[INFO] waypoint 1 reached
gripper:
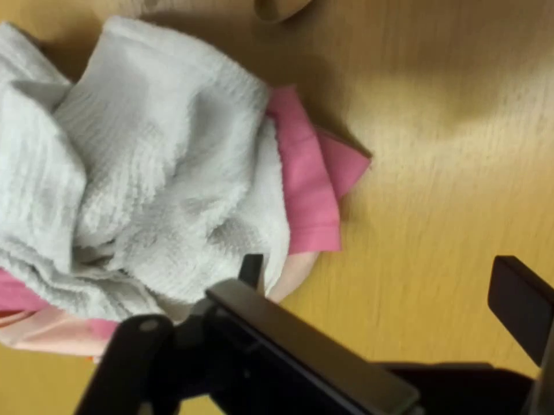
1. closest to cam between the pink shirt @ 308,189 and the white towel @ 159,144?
The white towel.
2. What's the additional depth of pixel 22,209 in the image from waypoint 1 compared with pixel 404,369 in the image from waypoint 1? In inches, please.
Approximately 4.6 in.
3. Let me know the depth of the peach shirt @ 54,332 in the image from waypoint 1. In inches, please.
Approximately 12.5 in.
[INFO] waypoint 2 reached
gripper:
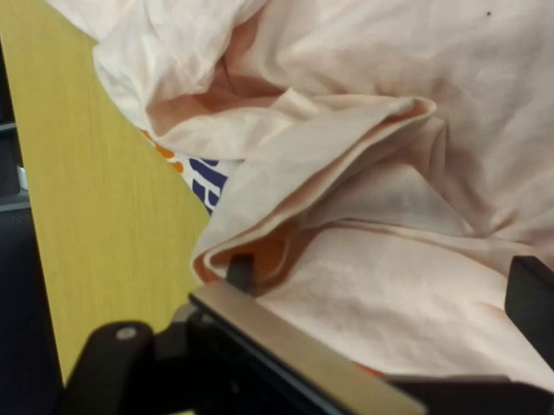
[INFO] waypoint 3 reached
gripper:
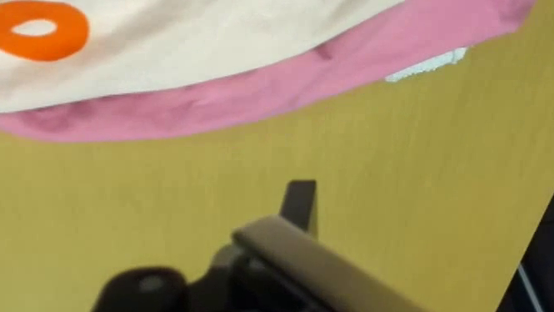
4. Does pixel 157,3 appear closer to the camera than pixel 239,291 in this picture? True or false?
False.
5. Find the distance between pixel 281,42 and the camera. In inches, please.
Approximately 13.3 in.
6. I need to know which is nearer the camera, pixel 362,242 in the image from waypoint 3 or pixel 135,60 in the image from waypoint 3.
Pixel 135,60 in the image from waypoint 3.
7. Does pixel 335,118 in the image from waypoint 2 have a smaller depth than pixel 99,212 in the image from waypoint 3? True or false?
True.
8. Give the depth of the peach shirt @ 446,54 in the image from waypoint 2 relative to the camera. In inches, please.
Approximately 6.8 in.
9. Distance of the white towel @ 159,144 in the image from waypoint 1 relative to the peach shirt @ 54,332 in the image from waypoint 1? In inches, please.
Approximately 7.9 in.
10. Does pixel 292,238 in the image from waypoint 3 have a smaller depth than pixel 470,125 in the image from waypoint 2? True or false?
True.
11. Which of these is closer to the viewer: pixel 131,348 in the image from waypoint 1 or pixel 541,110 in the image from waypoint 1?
Pixel 131,348 in the image from waypoint 1.
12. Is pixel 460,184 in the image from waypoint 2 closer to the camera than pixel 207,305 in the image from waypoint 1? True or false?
False.
